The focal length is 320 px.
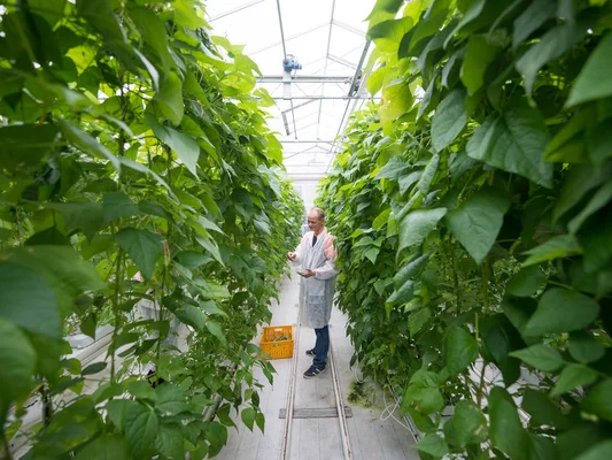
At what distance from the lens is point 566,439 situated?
323 millimetres

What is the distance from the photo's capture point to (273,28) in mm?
4006

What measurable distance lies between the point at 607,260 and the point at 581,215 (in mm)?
60

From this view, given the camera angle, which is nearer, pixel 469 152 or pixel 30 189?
pixel 469 152

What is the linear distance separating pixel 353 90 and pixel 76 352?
446 cm

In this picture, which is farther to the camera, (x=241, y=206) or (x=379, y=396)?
(x=379, y=396)

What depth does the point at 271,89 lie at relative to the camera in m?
5.48

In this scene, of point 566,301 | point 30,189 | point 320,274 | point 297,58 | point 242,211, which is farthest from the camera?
point 297,58

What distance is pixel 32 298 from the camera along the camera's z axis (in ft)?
0.85

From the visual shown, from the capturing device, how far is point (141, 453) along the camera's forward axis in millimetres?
482

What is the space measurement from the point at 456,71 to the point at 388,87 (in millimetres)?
218

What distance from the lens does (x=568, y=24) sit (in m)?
0.28

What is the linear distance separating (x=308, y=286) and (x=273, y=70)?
3713mm

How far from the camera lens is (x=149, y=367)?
171 centimetres

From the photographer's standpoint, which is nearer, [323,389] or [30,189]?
[30,189]

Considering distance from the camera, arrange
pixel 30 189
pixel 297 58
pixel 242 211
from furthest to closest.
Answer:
1. pixel 297 58
2. pixel 242 211
3. pixel 30 189

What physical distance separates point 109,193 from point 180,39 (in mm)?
402

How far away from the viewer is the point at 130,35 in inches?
18.5

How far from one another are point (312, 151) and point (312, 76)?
708cm

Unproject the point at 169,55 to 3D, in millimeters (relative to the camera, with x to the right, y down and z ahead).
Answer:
(-196, -250, 469)

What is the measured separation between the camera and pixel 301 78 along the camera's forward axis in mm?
4695

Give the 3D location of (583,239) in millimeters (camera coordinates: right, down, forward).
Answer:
(264, 9, 297)

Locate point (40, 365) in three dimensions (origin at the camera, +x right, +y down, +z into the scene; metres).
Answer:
(-0.26, 0.13, 0.32)
